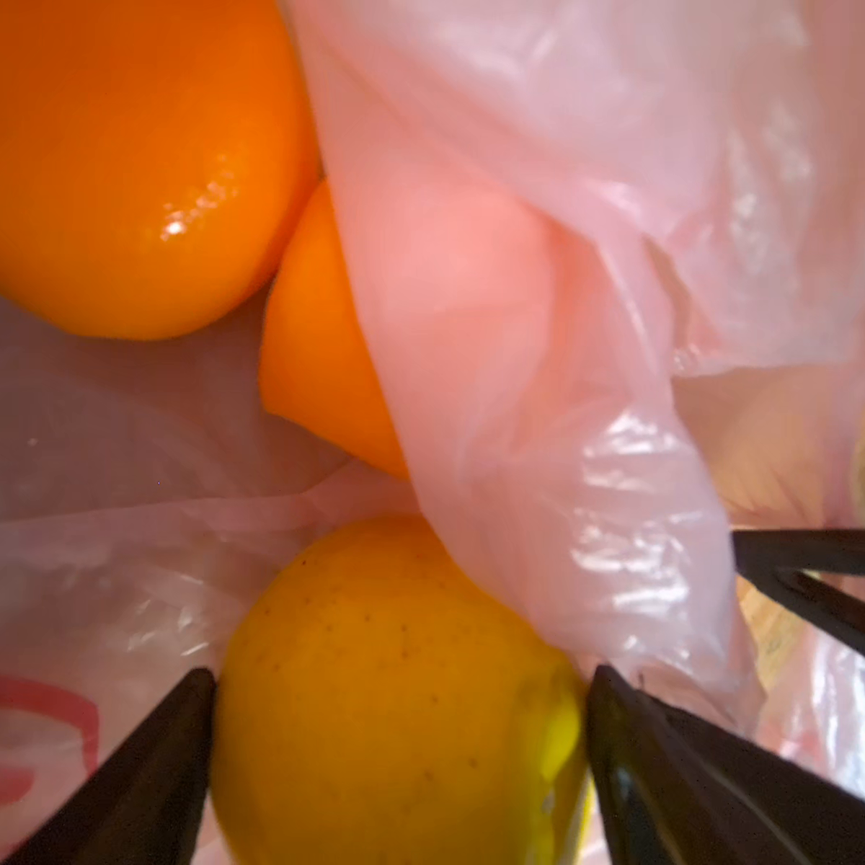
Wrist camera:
(1) Is the gap between the fingertips and the yellow-orange fruit smaller than 50 mm?
Solution: yes
